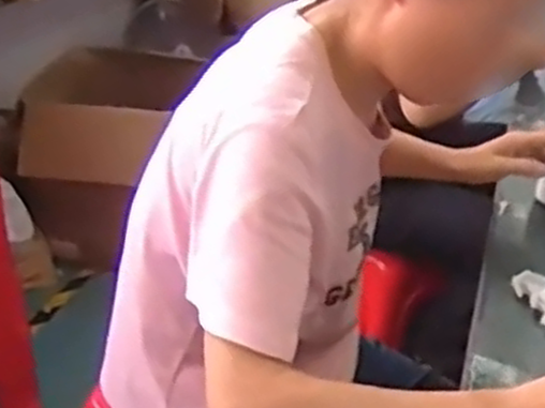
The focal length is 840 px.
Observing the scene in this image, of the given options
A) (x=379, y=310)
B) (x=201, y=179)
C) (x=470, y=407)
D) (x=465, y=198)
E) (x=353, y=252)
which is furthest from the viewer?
(x=379, y=310)

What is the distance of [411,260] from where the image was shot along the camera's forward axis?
1.532 m

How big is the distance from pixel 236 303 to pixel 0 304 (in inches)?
45.62

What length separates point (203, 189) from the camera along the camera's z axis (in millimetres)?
730

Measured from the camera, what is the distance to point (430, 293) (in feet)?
5.168

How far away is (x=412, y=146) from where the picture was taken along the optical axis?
1.052m

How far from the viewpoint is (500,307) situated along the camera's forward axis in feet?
2.761

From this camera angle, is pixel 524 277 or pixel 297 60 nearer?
pixel 297 60

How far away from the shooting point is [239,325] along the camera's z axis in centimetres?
67.8

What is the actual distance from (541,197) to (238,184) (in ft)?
1.731

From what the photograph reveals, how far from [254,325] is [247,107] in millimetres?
194

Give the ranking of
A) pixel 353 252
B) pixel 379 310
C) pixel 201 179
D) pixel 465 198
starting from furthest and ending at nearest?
pixel 379 310, pixel 465 198, pixel 353 252, pixel 201 179

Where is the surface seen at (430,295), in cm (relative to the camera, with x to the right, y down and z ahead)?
(29.3, 16.9, 157.6)

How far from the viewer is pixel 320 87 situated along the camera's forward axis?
742 millimetres

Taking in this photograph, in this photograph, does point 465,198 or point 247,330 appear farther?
point 465,198

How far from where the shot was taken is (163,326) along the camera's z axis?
0.868m

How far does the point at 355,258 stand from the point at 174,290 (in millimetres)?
188

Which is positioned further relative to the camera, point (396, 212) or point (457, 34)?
point (396, 212)

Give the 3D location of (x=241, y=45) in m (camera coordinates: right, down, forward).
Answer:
(-0.030, -0.155, 0.823)

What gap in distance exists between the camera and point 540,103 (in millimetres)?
1458

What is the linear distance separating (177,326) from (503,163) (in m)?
0.446

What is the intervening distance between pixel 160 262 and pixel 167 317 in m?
0.063

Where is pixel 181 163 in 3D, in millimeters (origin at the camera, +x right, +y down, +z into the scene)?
(-86, -39, 788)
